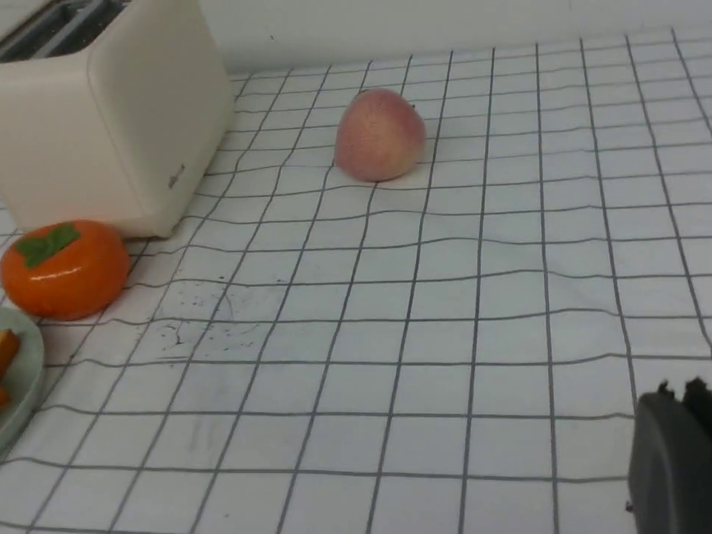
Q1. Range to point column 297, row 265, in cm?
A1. 53.3 centimeters

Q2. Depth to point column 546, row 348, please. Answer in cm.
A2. 41.9 centimeters

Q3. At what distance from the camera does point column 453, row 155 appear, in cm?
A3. 60.8 centimeters

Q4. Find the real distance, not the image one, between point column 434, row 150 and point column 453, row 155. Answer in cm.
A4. 2.1 centimeters

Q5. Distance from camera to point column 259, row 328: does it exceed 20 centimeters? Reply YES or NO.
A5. YES

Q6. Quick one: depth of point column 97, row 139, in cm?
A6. 50.2 centimeters

